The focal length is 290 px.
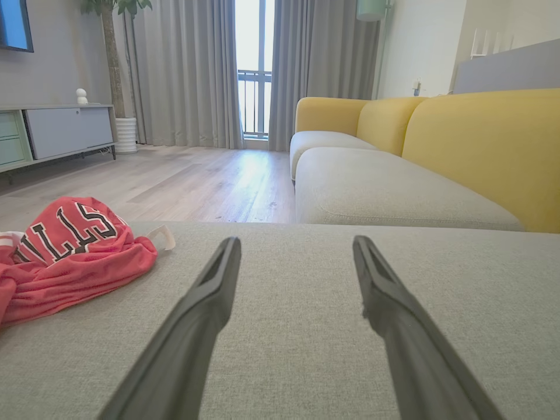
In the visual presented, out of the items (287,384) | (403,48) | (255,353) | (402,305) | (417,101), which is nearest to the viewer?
(402,305)

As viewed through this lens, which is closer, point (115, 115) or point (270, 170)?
point (270, 170)

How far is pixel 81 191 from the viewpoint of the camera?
73.58 inches

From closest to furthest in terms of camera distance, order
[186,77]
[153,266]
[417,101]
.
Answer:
1. [153,266]
2. [417,101]
3. [186,77]

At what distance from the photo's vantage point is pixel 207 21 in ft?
11.197

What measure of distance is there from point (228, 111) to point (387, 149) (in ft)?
8.058

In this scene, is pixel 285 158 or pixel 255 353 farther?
pixel 285 158

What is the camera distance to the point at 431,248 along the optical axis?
1.328ft

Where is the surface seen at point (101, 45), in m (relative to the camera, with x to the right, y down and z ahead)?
(-1.858, -1.711, 3.053)

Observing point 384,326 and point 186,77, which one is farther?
point 186,77

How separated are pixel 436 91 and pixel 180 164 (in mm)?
2216

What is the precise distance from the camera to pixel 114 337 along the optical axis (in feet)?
0.812

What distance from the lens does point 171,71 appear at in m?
3.584

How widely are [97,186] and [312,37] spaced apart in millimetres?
2867

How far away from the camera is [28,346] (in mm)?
238

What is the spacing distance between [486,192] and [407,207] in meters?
0.414

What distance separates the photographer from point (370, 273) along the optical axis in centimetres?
8.4

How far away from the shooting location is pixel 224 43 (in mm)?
3479

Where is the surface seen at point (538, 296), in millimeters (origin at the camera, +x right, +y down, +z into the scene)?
(293, 98, 295)

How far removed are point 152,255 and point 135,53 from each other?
4038 millimetres

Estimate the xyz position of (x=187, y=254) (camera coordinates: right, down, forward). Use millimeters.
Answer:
(-122, 59, 384)

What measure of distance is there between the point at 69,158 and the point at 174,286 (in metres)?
3.136

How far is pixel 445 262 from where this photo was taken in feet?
1.188
